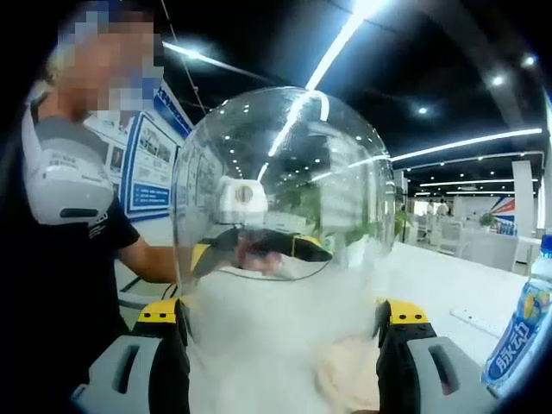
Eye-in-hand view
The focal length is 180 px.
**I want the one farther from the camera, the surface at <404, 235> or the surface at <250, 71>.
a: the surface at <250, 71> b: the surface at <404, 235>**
b

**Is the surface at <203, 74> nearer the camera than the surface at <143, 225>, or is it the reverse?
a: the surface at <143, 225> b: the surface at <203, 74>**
a

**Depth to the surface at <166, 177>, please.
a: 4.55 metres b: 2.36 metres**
b

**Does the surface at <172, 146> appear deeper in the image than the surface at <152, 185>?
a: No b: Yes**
b

